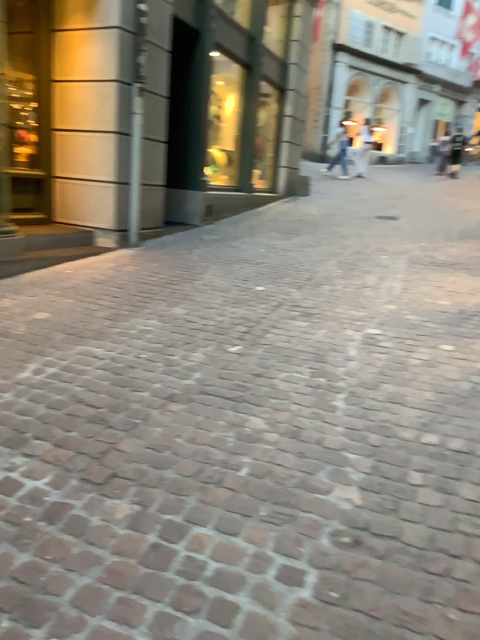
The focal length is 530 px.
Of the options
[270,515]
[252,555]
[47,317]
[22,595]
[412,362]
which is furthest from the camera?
[47,317]

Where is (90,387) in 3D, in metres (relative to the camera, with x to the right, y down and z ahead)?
(-0.72, 0.36, 2.54)

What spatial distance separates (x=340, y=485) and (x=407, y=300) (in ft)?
8.44

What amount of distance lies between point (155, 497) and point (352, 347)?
1751mm

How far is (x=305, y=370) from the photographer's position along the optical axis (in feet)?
9.39

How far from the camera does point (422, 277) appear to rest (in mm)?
4852

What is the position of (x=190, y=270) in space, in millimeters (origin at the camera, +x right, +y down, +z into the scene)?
(-442, -387, 4742)

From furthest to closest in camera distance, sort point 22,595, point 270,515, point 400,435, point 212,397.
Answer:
point 212,397
point 400,435
point 270,515
point 22,595

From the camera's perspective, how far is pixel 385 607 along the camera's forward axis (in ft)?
4.64

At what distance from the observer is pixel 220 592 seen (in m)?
1.43

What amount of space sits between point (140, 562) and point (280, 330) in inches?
81.8

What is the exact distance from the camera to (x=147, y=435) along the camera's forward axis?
2.17 metres

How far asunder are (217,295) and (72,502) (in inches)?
97.8

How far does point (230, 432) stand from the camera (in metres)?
2.22

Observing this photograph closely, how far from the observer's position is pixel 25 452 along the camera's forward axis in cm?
201

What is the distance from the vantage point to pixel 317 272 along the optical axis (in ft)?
16.0

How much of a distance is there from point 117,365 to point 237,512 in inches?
51.0

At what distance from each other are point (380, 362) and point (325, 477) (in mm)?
1199

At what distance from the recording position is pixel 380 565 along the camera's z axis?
60.9 inches

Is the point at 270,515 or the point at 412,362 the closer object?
the point at 270,515

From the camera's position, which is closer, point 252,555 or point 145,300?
point 252,555

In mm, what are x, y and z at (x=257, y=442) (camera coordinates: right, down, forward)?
(75, 529, 2150)
